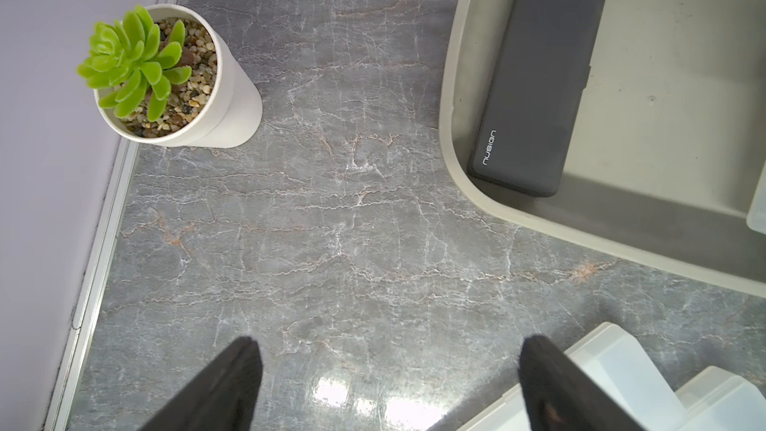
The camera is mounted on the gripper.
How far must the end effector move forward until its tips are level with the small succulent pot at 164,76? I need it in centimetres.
14.6 cm
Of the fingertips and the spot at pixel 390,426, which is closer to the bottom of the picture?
the spot at pixel 390,426
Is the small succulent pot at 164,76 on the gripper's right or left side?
left
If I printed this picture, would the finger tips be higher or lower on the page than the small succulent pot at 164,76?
lower
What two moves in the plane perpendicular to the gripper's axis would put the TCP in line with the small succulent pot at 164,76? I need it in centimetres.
14.1 cm to the left, 4.9 cm up
